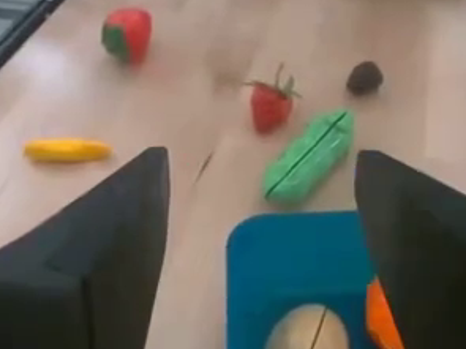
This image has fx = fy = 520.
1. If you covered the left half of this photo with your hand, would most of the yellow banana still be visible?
No.
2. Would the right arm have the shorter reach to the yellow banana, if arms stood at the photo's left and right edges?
No.
